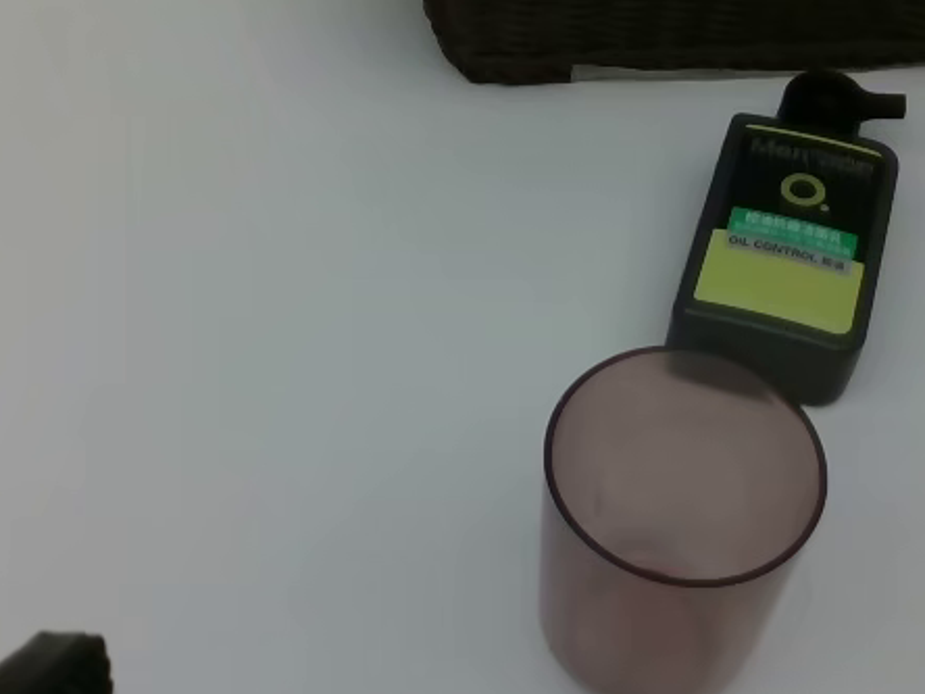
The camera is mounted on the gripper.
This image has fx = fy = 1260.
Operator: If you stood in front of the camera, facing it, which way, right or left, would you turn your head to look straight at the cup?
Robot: left
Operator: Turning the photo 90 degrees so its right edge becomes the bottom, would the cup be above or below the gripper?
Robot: below
